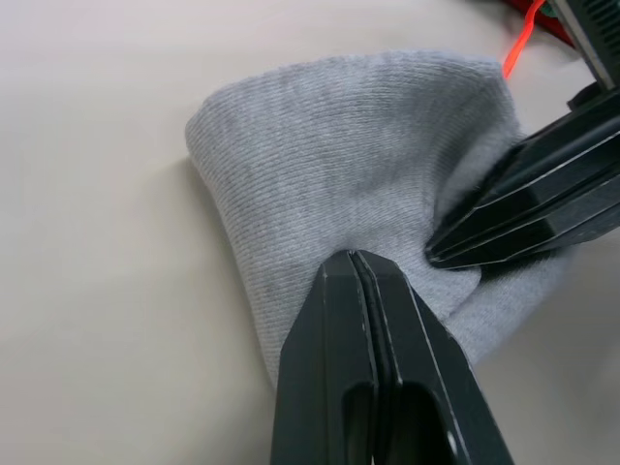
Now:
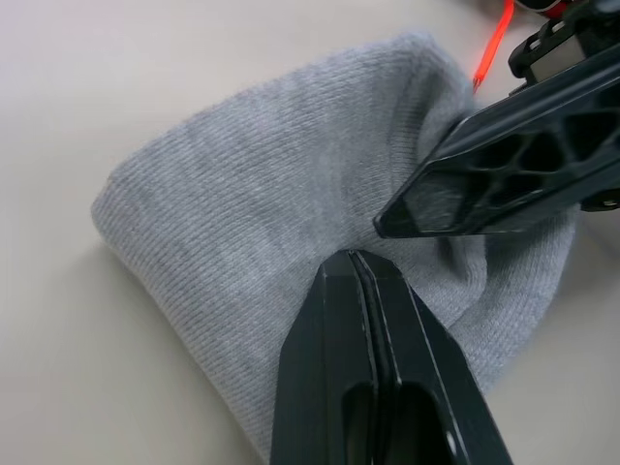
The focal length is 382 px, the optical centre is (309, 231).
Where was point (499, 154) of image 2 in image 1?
moved
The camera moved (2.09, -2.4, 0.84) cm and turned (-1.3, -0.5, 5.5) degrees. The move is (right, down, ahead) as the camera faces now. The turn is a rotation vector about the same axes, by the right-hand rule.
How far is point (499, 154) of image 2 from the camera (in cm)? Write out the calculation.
In image 1: it moved, so can't triangulate
Depth by eye ~ 8.0 cm
